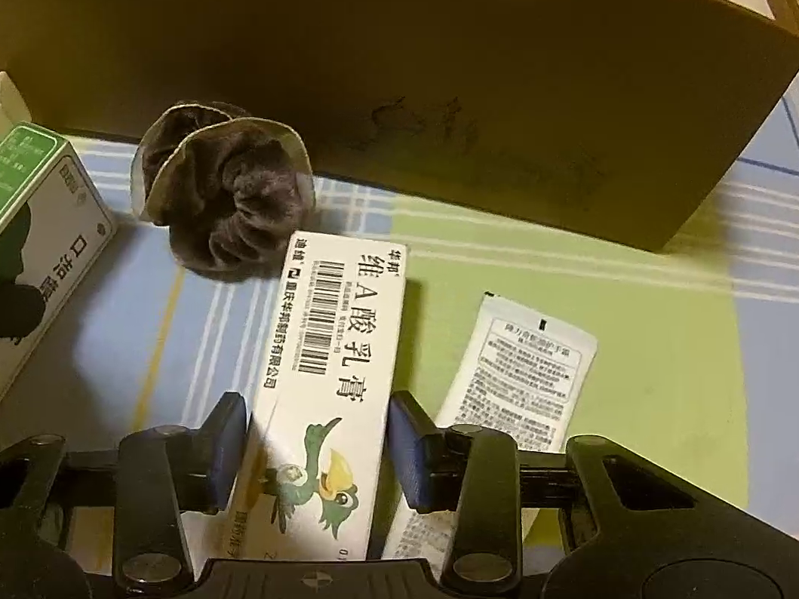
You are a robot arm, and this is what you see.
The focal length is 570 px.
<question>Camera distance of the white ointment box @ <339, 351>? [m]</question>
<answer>approximately 0.148 metres</answer>
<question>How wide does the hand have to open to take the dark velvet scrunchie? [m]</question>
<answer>approximately 0.064 metres</answer>
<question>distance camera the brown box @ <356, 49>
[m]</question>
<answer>approximately 0.163 metres</answer>
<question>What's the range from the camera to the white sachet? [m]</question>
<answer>approximately 0.177 metres</answer>
